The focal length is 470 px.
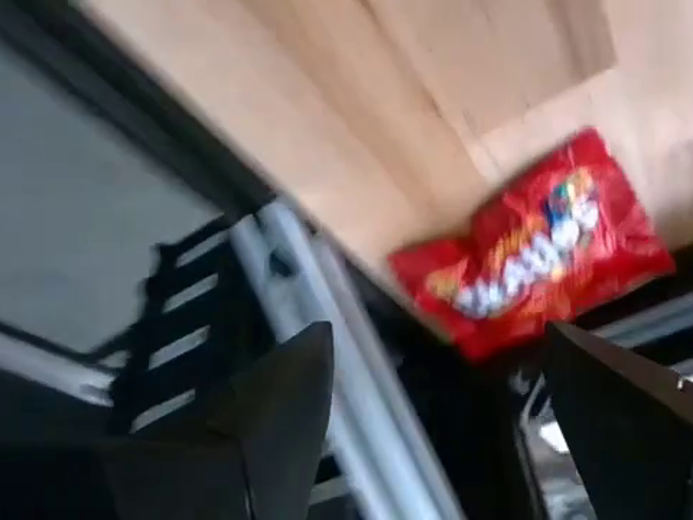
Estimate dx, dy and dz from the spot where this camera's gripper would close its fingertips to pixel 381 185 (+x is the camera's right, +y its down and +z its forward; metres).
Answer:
(-0.013, -0.040, 0.026)

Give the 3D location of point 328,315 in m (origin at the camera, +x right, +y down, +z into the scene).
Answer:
(-0.005, 0.016, 0.136)

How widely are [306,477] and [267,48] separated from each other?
0.288 ft

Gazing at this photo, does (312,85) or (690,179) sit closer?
(312,85)

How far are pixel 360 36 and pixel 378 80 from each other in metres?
0.011

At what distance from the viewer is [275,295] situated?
0.135 m

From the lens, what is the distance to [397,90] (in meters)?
0.111

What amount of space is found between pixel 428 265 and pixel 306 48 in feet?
0.240

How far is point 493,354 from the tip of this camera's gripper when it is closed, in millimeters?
77

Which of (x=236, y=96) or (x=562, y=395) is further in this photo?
(x=236, y=96)

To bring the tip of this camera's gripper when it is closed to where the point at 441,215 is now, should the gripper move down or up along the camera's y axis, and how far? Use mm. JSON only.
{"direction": "up", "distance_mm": 32}

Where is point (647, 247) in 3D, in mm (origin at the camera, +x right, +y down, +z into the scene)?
(97, -4, 140)

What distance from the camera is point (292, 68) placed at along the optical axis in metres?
0.107

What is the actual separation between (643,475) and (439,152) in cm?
8.8

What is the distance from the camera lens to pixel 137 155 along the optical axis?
0.124 meters

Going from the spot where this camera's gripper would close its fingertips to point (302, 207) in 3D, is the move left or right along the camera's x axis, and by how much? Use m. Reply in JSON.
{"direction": "left", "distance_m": 0.035}

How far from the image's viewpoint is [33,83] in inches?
4.35

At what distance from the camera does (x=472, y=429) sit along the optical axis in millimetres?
165

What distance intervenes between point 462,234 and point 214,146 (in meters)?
0.077

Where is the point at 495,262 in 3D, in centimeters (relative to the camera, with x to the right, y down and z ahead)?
(4.7, 0.1, 14.2)

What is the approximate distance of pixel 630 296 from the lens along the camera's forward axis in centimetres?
15.6

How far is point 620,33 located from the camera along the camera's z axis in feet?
0.330

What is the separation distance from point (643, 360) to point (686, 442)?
24 mm

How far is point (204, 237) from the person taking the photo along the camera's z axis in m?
0.145

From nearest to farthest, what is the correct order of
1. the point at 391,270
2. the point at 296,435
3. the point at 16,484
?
the point at 16,484 → the point at 296,435 → the point at 391,270

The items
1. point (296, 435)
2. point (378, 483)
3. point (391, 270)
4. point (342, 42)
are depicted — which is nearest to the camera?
point (296, 435)

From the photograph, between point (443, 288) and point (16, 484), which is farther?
point (443, 288)
